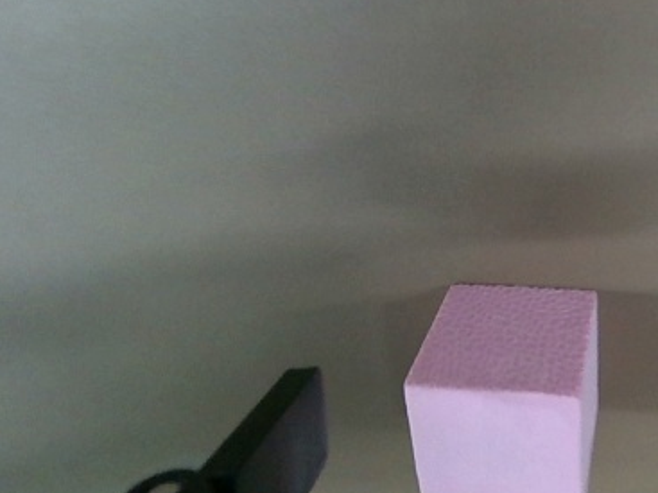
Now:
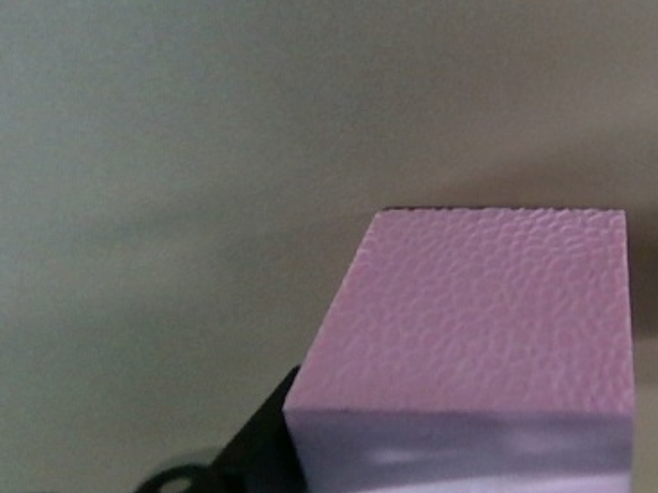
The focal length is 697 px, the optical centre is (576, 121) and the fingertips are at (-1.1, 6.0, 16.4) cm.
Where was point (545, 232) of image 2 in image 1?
[548, 301]
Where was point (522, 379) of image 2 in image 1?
[528, 378]
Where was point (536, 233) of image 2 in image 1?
[542, 302]
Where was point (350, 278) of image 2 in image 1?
[436, 322]
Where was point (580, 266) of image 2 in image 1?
[565, 322]
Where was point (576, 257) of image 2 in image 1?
[563, 317]
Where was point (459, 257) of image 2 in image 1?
[498, 313]
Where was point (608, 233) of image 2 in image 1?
[584, 304]
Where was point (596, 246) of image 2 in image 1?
[576, 311]
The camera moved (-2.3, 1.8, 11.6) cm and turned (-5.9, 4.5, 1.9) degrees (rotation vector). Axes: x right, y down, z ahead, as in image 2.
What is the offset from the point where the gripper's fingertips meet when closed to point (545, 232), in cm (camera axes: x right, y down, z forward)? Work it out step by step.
Same point in image 1: (548, 301)
Lens distortion: small
Without the rotation = (548, 301) rotated by (5.9, -4.5, -1.9) degrees = (499, 229)
Shift in x = 499 - 545 = -46 px
Pixels from centre = 499 - 576 = -77 px
Depth = (focal length * move right - pixels from centre * move ahead) / shift = (697 * (-2.3) - (-77) * 11.6) / (-46) = (-1603.1 - (-893.2)) / (-46) = -709.9 / (-46) = 15.4 cm
Right of the camera = (x - centre x) * depth / focal length = (545 - 576) * 15.4 / 697 = -0.7 cm
Down from the camera = (y - centre y) * depth / focal length = (232 - 121) * 15.4 / 697 = 2.5 cm
Offset = (right, down, depth) - fingertips = (-0.7, 2.5, 15.4) - (-1.1, 6.0, 16.4) = (0.4, -3.5, -1.0) cm
Between the fingers? no
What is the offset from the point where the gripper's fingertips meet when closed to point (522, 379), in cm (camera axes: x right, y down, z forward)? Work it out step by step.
Same point in image 1: (528, 378)
Lens distortion: small
Without the rotation = (528, 378) rotated by (5.9, -4.5, -1.9) degrees = (482, 303)
Shift in y = 303 - 379 = -76 px
Pixels from centre = 303 - 121 = 182 px
Depth = (focal length * move down - pixels from centre * move ahead) / shift = (697 * 1.8 - 182 * 11.6) / (-76) = (1254.6 - 2111.2) / (-76) = -856.6 / (-76) = 11.3 cm
Right of the camera = (x - centre x) * depth / focal length = (522 - 576) * 11.3 / 697 = -0.9 cm
Down from the camera = (y - centre y) * depth / focal length = (379 - 121) * 11.3 / 697 = 4.2 cm
Offset = (right, down, depth) - fingertips = (-0.9, 4.2, 11.3) - (-1.1, 6.0, 16.4) = (0.2, -1.8, -5.1) cm
Between the fingers? no
